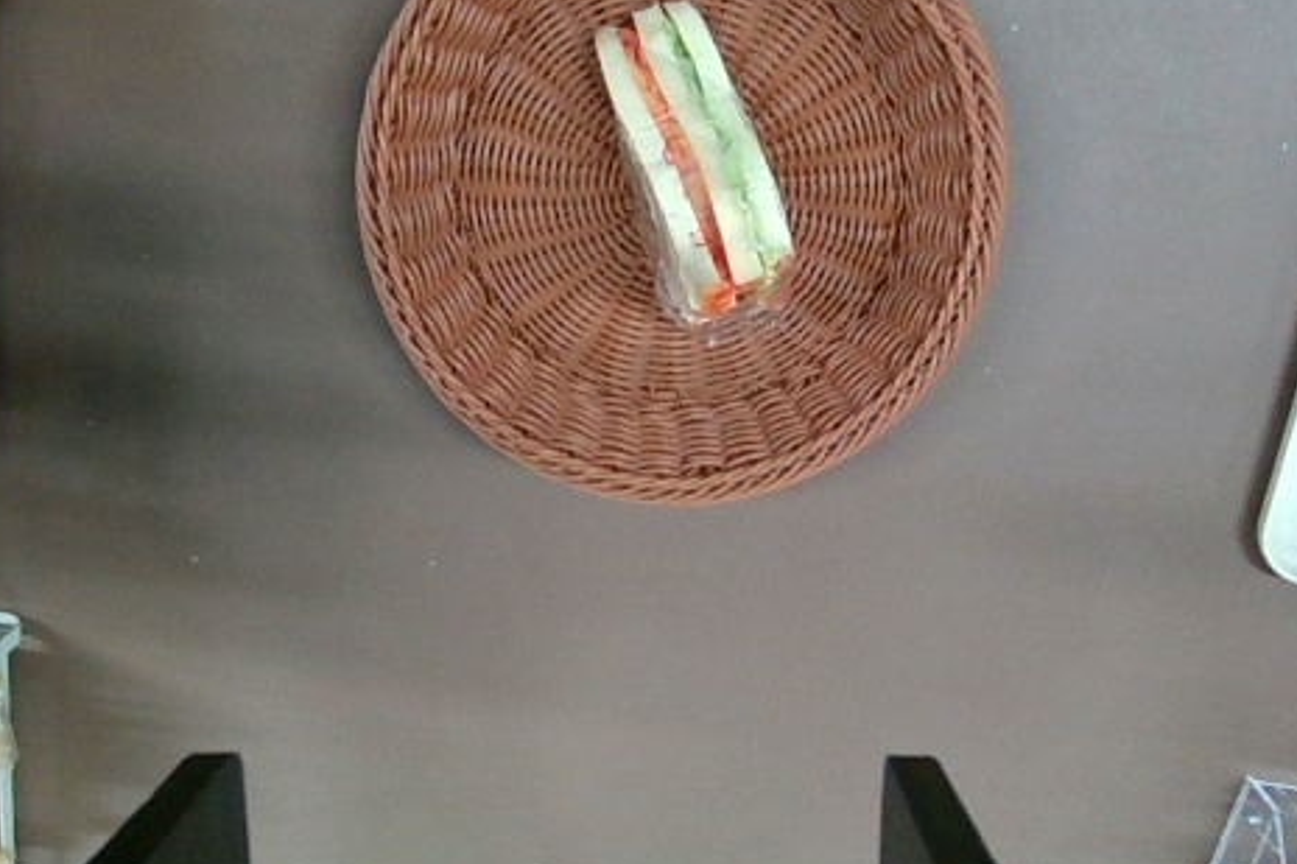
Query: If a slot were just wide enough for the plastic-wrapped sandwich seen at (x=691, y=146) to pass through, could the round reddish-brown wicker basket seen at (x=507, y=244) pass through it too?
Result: no
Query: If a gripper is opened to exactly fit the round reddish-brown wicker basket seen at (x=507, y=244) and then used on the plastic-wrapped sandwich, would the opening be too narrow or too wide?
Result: too wide
